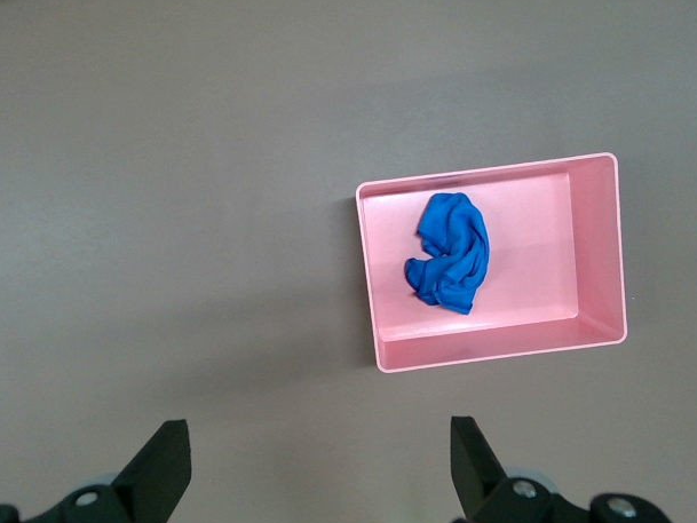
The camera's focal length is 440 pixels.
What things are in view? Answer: A pink bin, a blue cloth, a grey surface and two black gripper fingers are in view.
What depth would a depth sensor at the camera report for the rag located at x=449, y=252 (cm)? Roughly is fine. Answer: 61
What's the range from the camera to the pink bin located at x=497, y=351 (cm)? Roughly is fine. Answer: 58
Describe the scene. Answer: A pink rectangular bin sits on a plain grey surface with a crumpled blue cloth inside it. Two black gripper fingers reach in from the bottom edge of the photo.
Camera distance of the spot at x=57, y=242 (cm)? Roughly is fine. Answer: 64
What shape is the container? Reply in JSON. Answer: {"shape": "rectangular"}
how far past the spot at x=563, y=343 is the spot at x=236, y=438, depth-wise
Answer in cm. Roughly is fine. Answer: 9
